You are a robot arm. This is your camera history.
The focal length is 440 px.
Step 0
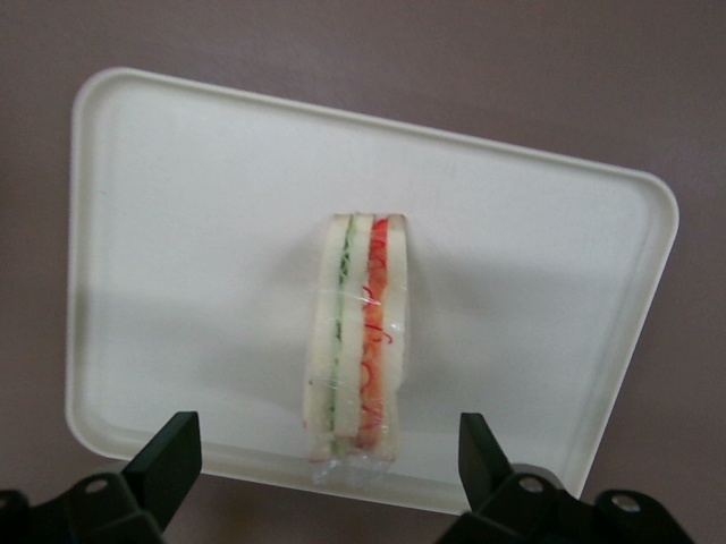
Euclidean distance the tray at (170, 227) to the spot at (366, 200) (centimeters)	13.1
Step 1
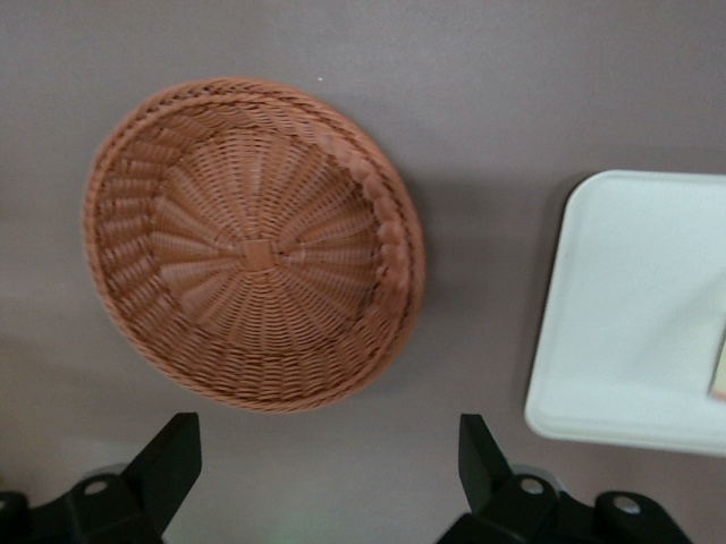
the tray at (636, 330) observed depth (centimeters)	40.4
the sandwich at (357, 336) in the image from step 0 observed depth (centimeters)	23.8
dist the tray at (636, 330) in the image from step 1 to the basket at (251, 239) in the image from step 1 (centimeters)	36.5
